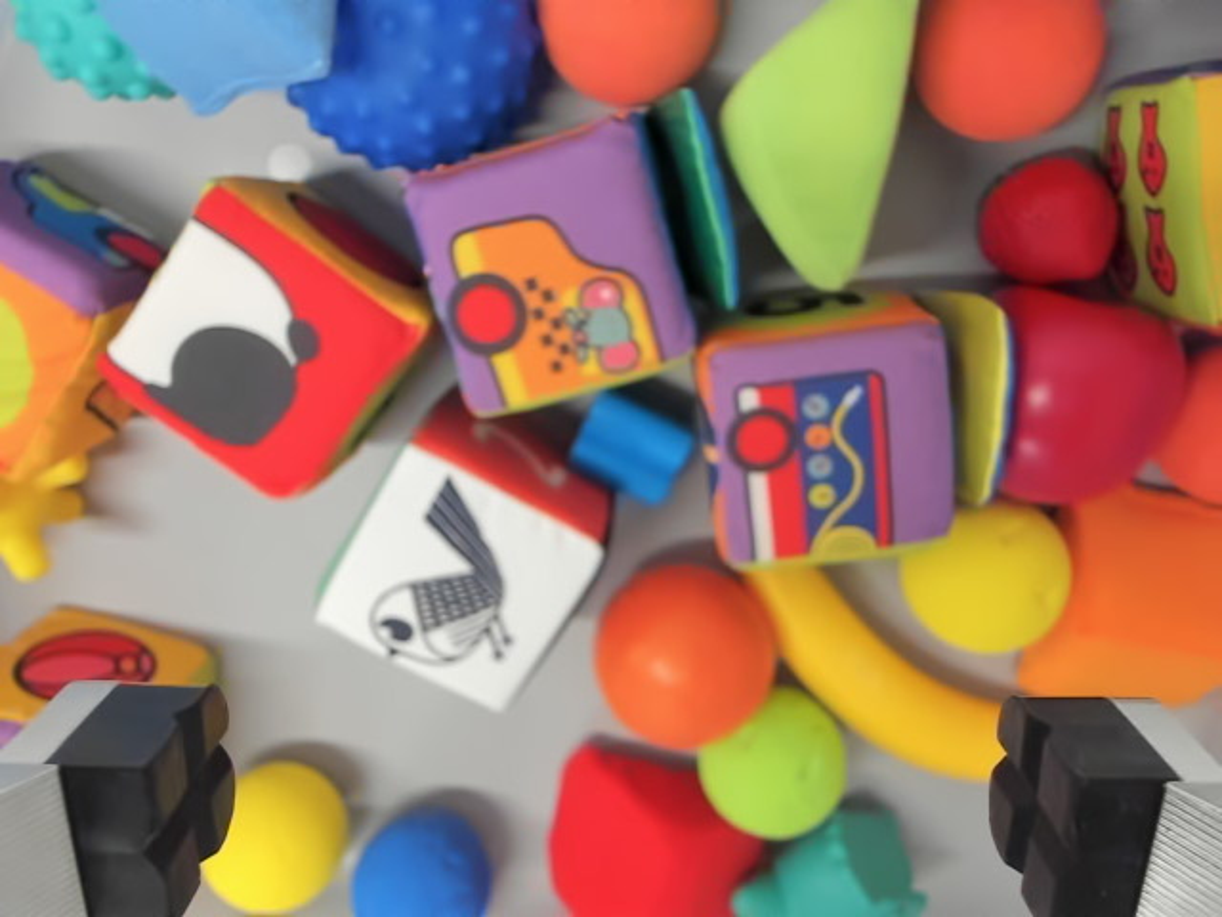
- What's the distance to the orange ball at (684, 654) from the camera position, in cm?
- Roughly 36.1 cm from the viewpoint.
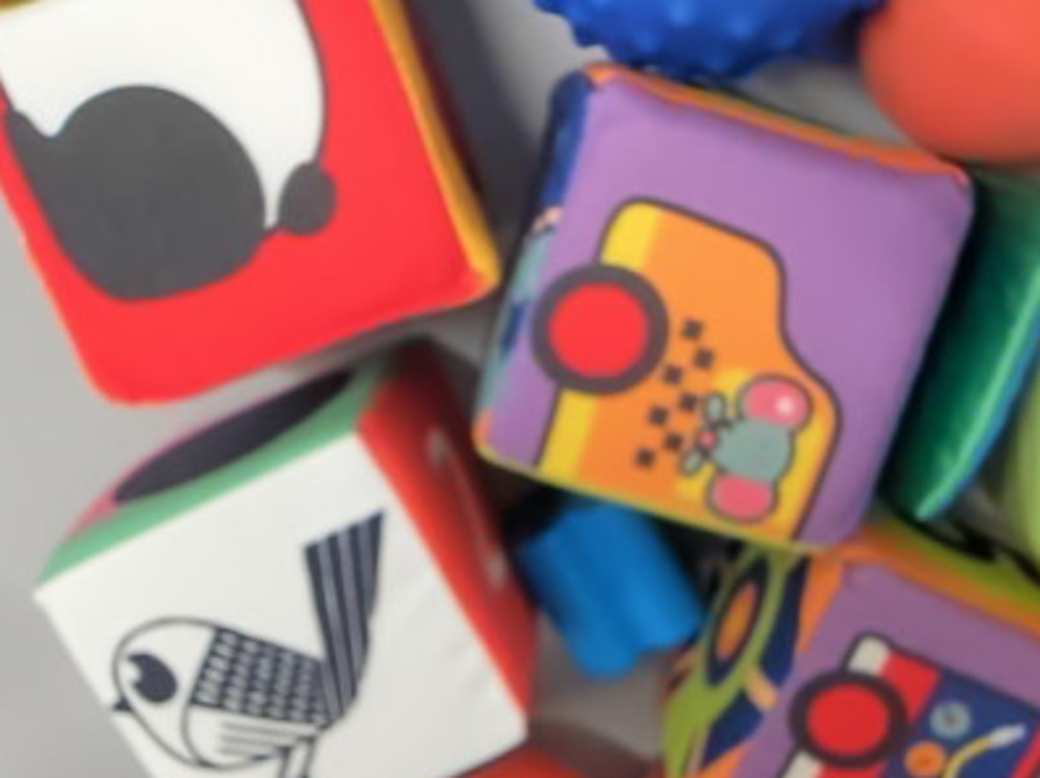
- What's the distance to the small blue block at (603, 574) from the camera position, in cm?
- Roughly 31.8 cm from the viewpoint.
